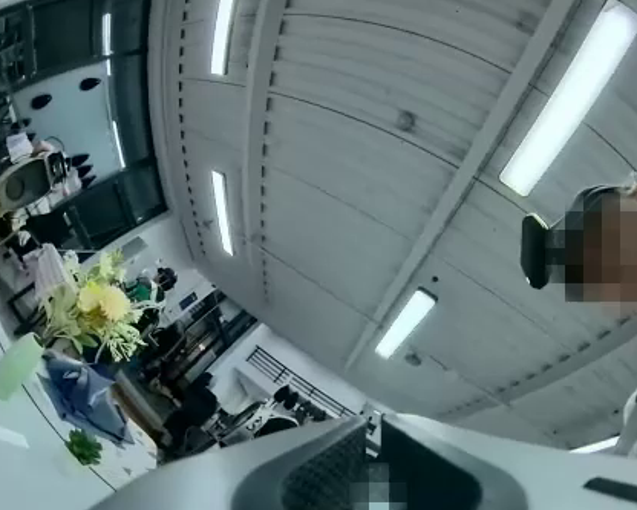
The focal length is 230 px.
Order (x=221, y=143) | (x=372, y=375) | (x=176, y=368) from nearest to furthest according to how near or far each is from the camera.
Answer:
1. (x=221, y=143)
2. (x=372, y=375)
3. (x=176, y=368)

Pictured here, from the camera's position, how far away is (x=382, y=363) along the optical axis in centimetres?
311.3

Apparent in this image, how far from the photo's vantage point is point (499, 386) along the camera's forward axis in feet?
6.353

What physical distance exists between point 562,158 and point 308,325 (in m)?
3.800

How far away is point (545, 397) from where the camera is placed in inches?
59.82

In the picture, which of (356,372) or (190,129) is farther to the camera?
(356,372)

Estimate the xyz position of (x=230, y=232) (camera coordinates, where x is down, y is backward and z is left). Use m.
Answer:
(-0.312, -3.041, 1.132)

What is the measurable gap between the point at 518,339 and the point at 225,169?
3.942m

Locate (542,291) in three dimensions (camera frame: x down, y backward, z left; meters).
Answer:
(0.213, -1.310, -1.785)

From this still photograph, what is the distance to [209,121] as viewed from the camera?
111.01 inches

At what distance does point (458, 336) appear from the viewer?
6.707ft

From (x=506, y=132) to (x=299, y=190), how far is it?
6.227 ft

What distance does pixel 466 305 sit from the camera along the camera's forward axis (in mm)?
1845

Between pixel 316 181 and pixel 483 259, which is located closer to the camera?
pixel 483 259

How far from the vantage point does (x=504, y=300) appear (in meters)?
1.575

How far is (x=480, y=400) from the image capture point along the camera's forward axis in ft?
7.337

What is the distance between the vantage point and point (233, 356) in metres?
6.026

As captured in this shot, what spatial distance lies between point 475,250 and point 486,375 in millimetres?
1695

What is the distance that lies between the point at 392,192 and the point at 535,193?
107.4cm

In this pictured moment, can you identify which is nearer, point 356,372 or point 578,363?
point 578,363

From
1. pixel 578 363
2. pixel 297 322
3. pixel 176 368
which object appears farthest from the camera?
pixel 176 368

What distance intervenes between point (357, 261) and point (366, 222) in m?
0.477

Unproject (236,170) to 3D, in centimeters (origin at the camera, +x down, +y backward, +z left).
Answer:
(-106.4, -294.3, 103.5)
